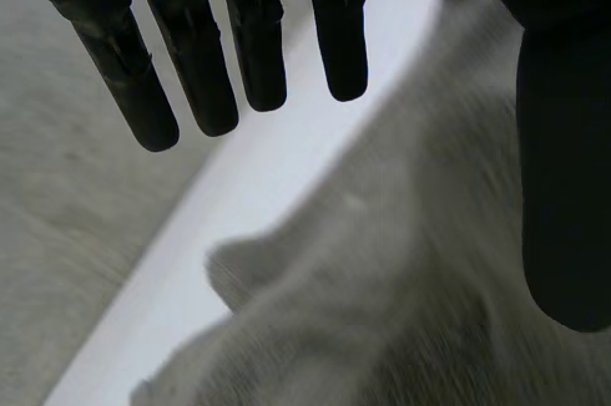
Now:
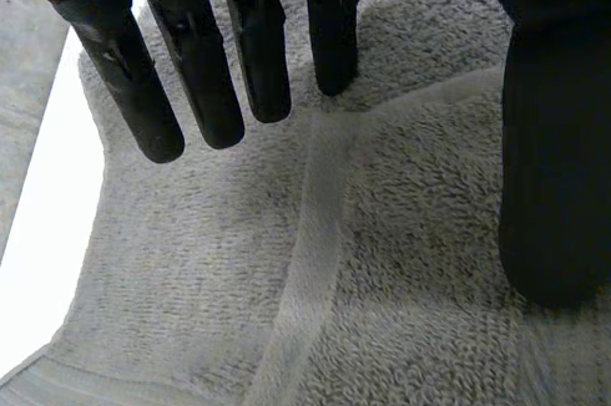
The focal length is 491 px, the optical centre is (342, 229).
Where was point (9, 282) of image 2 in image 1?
[58, 399]
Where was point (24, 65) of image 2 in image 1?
[130, 238]
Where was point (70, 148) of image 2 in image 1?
[136, 309]
